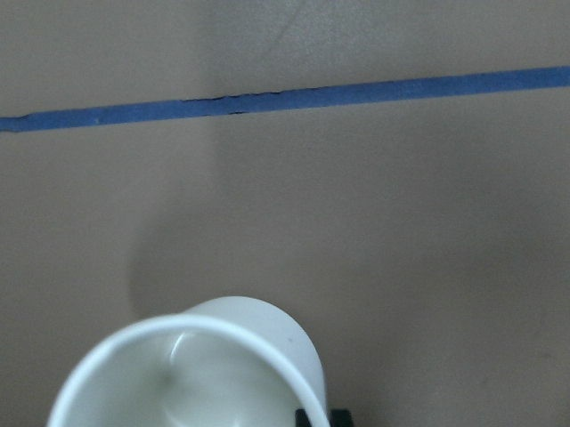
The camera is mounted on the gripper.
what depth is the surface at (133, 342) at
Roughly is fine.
19 cm
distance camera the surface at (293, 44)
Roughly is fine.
21 cm
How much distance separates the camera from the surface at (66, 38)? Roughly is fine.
22 cm
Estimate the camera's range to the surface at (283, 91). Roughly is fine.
21 cm
